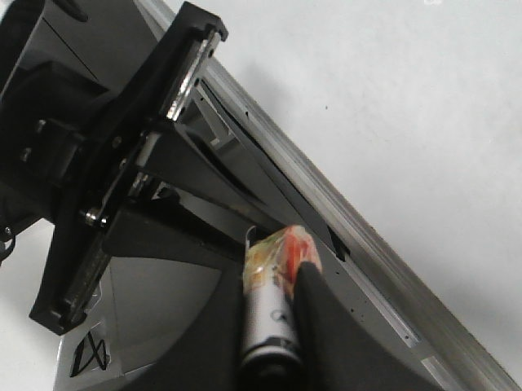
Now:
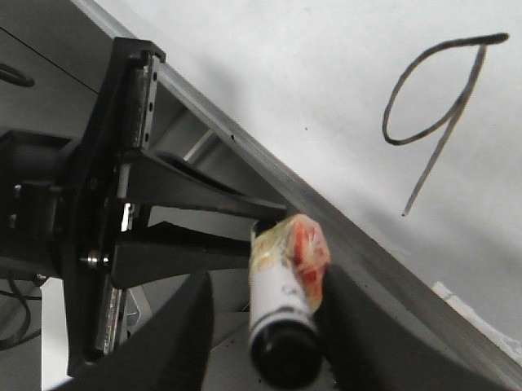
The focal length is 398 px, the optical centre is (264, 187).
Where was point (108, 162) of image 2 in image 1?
moved
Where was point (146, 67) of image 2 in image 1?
moved
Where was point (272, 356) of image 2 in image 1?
moved
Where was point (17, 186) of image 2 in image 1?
moved
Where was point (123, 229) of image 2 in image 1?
moved
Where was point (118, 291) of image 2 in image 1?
moved
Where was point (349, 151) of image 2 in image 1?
[366, 130]
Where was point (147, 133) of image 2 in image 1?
moved
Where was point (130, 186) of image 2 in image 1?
moved
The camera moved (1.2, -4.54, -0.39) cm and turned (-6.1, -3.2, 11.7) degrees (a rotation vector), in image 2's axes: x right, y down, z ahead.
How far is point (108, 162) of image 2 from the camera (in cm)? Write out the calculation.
Match in image 1: it moved, so can't triangulate
Estimated depth ≈ 16.9 cm
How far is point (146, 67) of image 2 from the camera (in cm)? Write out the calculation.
Match in image 1: it moved, so can't triangulate
Estimated depth ≈ 18.4 cm
